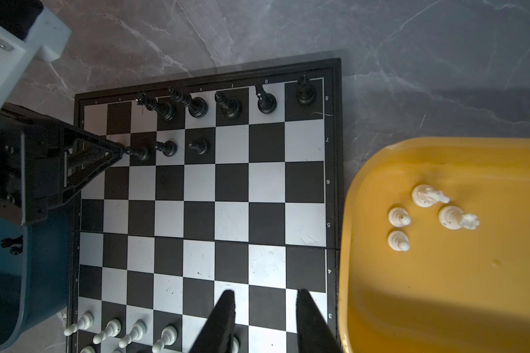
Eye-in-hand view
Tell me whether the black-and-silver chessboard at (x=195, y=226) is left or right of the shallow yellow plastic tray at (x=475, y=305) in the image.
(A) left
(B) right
A
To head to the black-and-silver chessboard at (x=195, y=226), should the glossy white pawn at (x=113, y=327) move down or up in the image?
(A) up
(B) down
A
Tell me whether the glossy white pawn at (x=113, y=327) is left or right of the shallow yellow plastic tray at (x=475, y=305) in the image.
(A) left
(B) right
A
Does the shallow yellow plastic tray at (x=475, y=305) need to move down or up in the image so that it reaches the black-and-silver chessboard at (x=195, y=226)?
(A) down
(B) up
B
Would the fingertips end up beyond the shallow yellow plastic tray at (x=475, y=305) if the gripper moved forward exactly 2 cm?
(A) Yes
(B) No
B
